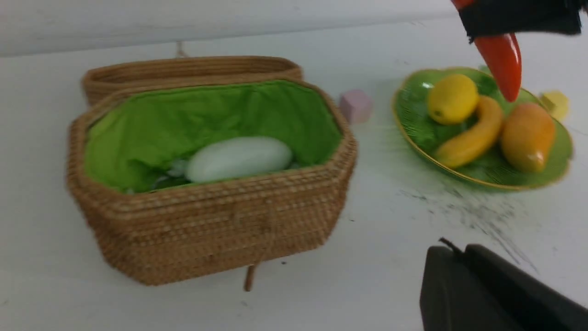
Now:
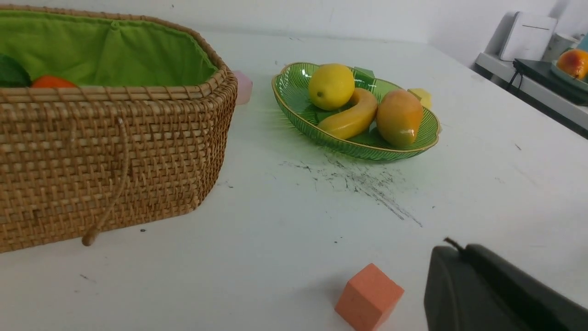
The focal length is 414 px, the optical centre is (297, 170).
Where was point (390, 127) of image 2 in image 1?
[515, 151]
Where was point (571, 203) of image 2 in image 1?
out of view
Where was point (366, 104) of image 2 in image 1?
[490, 120]
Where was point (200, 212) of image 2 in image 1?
[326, 247]
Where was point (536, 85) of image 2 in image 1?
out of view
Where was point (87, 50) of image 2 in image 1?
[237, 105]
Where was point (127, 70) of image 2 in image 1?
[267, 117]
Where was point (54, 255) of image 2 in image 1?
[223, 285]
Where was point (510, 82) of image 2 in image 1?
out of view
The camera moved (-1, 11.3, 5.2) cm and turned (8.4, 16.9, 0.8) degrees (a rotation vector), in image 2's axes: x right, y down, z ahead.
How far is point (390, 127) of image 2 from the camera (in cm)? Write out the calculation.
In image 1: (515, 151)
Lens distortion: small
Without the rotation = (515, 151) rotated by (-8.4, -16.9, -0.8) degrees = (377, 209)
Parallax in y = 209 - 127 = 82 px
Pixels from centre = 209 - 170 = 39 px
Depth = (focal length · move down - pixels from centre · move ahead) / parallax = (414 · 11.3 - 39 · 5.2) / 82 = (4678.2 - 202.8) / 82 = 4475.4 / 82 = 54.6 cm
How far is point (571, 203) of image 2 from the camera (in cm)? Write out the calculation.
In image 1: out of view, so can't triangulate
Estimated depth ≈ 58.0 cm
